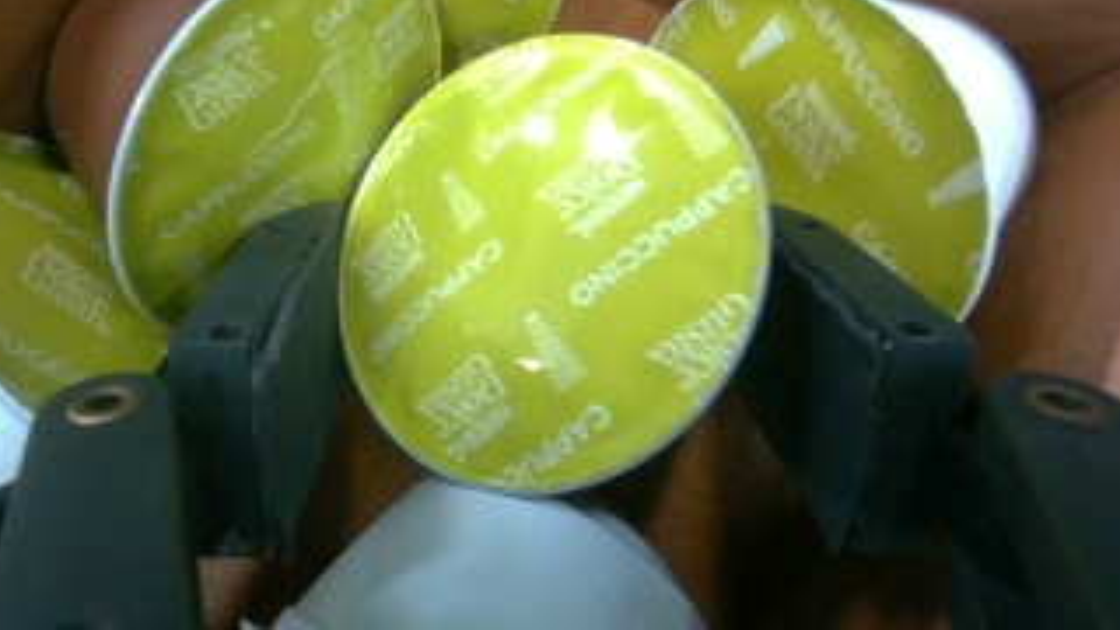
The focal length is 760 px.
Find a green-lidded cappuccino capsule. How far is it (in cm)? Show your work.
Pixel: (554, 260)
Edges: (554, 36), (554, 491)
Span in pixels = 491 - 36 = 455 px
True span: about 4.5 cm
Distance = focal length * true span / span in pixels = 760 * 4.5 / 455 = 7.5 cm
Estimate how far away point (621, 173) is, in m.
0.07
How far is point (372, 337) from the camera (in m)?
0.08
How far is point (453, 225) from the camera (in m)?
0.08
